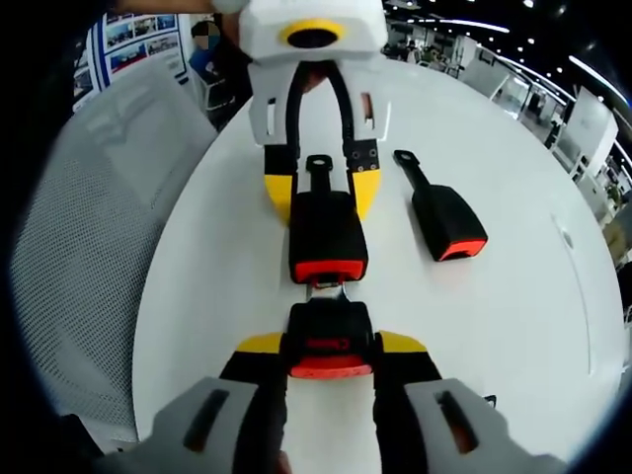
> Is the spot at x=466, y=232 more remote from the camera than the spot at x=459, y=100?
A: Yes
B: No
B: No
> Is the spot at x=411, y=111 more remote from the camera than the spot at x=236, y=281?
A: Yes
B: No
A: Yes
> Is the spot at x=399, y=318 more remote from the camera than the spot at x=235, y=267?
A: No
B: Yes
A: No
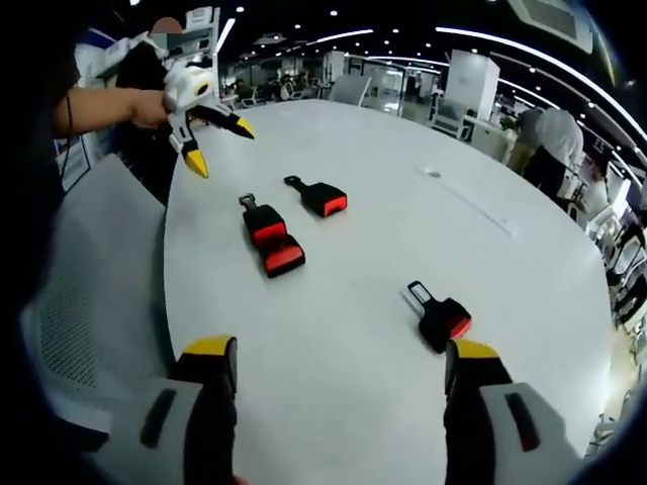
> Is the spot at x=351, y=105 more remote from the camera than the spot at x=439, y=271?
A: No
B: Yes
B: Yes
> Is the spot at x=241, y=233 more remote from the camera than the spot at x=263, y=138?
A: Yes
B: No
B: No
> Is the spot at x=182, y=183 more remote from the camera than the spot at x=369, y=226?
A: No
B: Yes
B: Yes
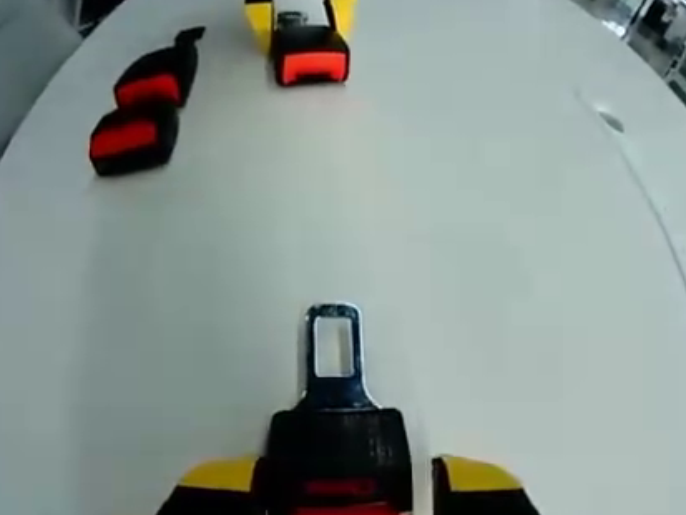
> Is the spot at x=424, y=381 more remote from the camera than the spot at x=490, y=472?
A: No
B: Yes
B: Yes
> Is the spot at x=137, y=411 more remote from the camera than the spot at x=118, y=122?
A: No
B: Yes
A: No
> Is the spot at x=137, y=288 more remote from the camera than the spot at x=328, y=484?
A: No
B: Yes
B: Yes
